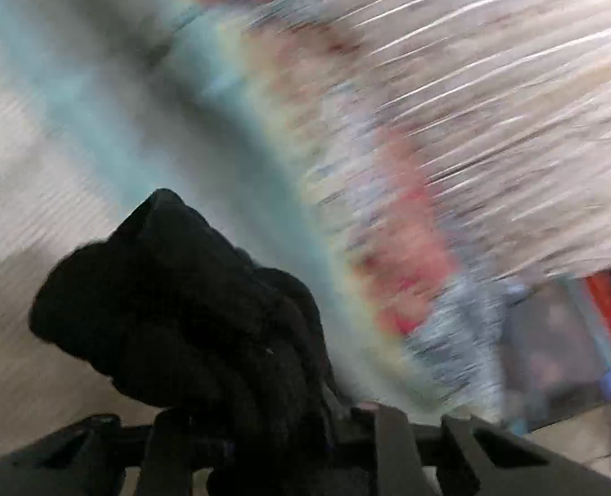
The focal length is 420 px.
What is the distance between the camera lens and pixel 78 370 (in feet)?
0.794

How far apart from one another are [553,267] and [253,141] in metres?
1.444

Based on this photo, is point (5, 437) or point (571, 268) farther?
point (571, 268)

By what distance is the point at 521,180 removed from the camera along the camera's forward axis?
1.314m

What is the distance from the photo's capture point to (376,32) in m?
1.074

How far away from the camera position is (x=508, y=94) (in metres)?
1.146

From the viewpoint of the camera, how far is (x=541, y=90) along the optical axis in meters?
1.120

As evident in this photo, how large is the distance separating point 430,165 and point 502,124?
0.286 metres

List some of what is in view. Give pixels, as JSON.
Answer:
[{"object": "black pants", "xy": [181, 314]}]

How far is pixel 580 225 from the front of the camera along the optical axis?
4.517ft

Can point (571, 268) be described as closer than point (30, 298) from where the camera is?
No

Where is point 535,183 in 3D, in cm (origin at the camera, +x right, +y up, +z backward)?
(81.2, 24.2, -131.2)

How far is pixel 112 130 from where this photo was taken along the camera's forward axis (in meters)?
0.402

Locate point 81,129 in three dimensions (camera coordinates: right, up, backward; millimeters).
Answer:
(-217, 122, -360)

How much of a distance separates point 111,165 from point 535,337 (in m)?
1.443

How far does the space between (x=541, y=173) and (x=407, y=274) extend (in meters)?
0.905

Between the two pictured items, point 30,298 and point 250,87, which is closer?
point 30,298

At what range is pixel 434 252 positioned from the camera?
30.37 inches
